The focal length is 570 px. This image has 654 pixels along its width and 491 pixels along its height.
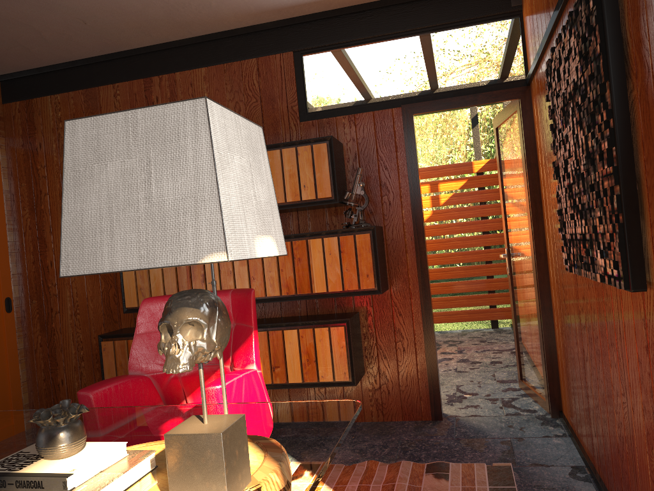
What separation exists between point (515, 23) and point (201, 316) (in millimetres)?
2995

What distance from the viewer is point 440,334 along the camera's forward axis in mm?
6484

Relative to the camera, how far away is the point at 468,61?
3385 millimetres

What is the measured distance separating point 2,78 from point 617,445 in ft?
14.4

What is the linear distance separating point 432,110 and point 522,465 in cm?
201

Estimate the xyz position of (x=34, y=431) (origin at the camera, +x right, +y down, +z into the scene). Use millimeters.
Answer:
(-885, 560, 1711)

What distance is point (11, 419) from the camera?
1887 mm

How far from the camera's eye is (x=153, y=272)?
3.51 metres

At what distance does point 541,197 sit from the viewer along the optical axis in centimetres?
327

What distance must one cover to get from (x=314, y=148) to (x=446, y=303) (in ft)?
12.6

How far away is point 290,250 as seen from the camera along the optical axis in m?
3.30

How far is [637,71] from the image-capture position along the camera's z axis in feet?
4.67

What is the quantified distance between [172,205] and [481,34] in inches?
116

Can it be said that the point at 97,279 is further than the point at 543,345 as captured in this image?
Yes

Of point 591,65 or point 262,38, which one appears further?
point 262,38

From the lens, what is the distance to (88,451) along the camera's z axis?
125cm

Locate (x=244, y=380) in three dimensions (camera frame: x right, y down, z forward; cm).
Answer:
(-32, 52, 217)

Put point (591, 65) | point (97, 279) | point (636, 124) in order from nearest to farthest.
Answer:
point (636, 124) < point (591, 65) < point (97, 279)

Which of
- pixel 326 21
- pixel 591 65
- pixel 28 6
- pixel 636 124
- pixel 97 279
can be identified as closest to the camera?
pixel 636 124

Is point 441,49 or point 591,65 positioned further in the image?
point 441,49

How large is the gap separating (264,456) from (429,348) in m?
2.27

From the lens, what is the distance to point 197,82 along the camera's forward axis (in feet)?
12.4

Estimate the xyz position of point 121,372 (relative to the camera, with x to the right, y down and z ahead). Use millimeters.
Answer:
(-1296, 800, 3574)
